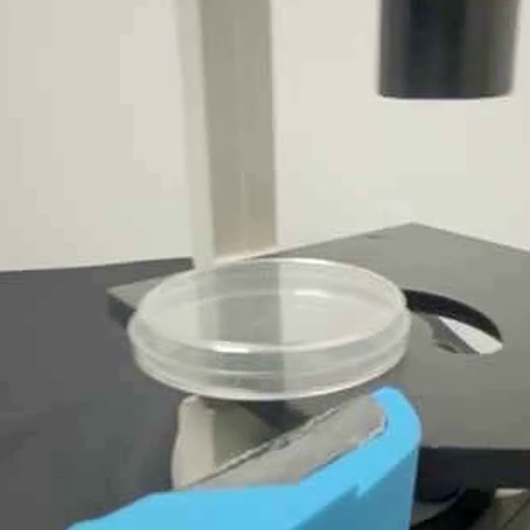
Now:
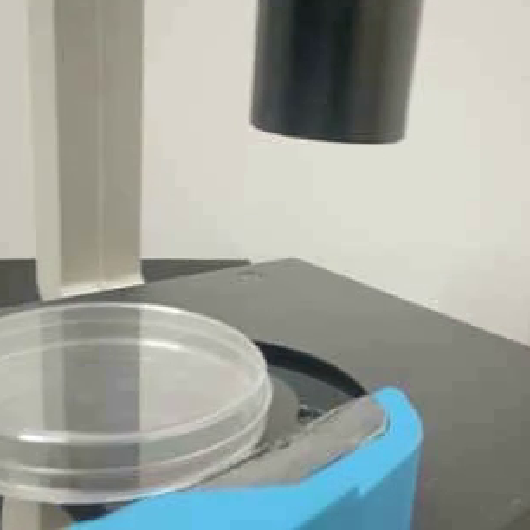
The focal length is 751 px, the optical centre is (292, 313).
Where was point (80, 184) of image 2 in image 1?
[223, 168]
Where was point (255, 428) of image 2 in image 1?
[394, 350]
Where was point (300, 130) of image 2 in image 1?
[419, 93]
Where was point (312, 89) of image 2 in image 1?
[429, 54]
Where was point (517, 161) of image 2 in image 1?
out of view
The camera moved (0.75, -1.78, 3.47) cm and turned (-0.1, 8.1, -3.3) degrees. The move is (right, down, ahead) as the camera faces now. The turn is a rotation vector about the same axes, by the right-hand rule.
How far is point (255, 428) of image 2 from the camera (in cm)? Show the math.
Same point in image 1: (394, 350)
Lens distortion: small
With the camera's turn undone = (394, 350) rotated by (0.1, -8.1, 3.3) degrees = (285, 351)
Shift in y = 351 - 428 = -77 px
Pixels from centre = 351 - 313 = 38 px
Depth = (focal length * move down - pixels from centre * move ahead) / shift = (751 * (-1.78) - 38 * 3.47) / (-77) = (-1336.78 - 131.86) / (-77) = -1468.64 / (-77) = 19.1 cm
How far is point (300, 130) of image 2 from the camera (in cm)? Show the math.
Same point in image 1: (419, 93)
Lens distortion: small
With the camera's turn undone = (419, 93) rotated by (0.1, -8.1, 3.3) degrees = (324, 99)
Shift in y = 99 - 130 = -31 px
Pixels from centre = 99 - 313 = -214 px
Depth = (focal length * move down - pixels from centre * move ahead) / shift = (751 * (-1.78) - (-214) * 3.47) / (-31) = (-1336.78 - (-742.58)) / (-31) = -594.2 / (-31) = 19.2 cm
